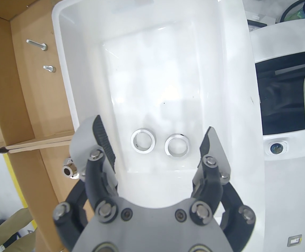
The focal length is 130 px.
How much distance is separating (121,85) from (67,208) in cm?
21.7

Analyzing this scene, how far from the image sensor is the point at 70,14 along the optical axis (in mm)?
154

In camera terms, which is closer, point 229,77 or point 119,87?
point 229,77

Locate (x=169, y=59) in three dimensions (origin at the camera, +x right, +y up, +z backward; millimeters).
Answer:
(30, 116, -221)

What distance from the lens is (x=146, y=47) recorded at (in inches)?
8.86

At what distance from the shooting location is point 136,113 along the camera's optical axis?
24.9cm

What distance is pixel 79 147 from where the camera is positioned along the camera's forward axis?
0.288 feet

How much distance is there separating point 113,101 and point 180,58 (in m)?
0.149

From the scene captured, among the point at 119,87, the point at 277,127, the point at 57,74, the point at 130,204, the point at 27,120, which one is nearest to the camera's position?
the point at 130,204

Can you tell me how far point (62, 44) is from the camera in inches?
6.12

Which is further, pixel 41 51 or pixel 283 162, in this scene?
pixel 283 162

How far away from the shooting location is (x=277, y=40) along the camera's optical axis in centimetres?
44.8

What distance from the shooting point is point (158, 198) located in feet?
0.896

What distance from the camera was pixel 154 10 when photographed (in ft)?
0.596

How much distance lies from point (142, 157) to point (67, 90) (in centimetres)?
17.4

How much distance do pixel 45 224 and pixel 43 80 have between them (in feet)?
1.198

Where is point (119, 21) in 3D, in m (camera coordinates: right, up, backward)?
(-0.052, 0.165, -0.195)
